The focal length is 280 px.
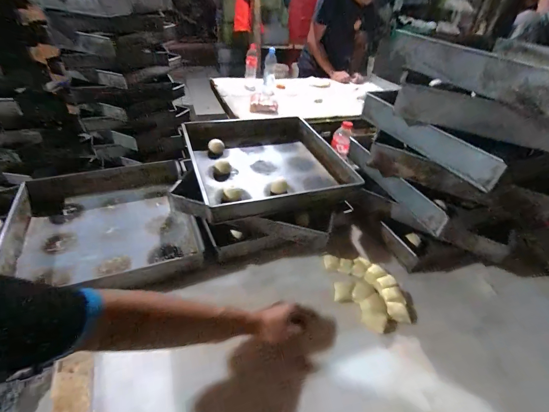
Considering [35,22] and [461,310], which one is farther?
[35,22]

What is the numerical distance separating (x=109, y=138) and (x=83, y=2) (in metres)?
0.56

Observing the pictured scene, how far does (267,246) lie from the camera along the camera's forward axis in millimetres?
693

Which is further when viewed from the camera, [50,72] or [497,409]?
[50,72]

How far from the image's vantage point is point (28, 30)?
110.3cm

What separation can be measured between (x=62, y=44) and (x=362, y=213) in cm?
135.7

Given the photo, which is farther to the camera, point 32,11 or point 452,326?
point 32,11

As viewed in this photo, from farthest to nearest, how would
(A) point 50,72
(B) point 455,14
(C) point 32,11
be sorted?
1. (B) point 455,14
2. (A) point 50,72
3. (C) point 32,11

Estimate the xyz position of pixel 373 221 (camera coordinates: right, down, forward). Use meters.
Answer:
(0.293, 0.045, 0.820)

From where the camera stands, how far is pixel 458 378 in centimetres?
58.0

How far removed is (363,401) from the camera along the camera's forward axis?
0.51 metres

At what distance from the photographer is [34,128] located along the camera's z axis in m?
1.30

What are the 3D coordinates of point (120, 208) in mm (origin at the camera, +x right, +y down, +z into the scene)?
(-463, 8, 833)

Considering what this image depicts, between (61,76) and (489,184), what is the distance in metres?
1.62

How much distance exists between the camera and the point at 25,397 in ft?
4.03

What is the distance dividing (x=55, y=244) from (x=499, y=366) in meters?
1.09

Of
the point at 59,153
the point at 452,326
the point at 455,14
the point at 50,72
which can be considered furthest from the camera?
the point at 455,14

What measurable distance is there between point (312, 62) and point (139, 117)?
1764 millimetres

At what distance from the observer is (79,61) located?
117.9cm

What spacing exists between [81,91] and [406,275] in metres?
1.53

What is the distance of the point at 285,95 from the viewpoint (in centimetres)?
191.4

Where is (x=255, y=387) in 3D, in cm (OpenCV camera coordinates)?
(-3.4, 32.8, 50.1)

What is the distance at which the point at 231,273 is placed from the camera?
692mm
